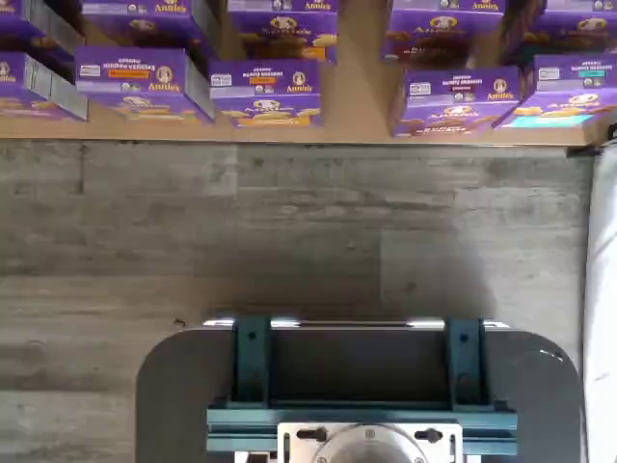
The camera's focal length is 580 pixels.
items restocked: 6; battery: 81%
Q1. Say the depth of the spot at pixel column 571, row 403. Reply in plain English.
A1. Somewhere near 653 mm.

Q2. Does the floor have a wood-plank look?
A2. Yes, it has a wood-plank look.

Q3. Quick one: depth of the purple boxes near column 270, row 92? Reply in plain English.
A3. Approximately 727 mm.

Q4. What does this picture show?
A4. It is a view looking down at a wood-look floor, with rows of purple Annie's boxes on a tan surface along the top and part of a dark robot base with teal and silver metal parts at the bottom.

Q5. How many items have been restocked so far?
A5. 6 items

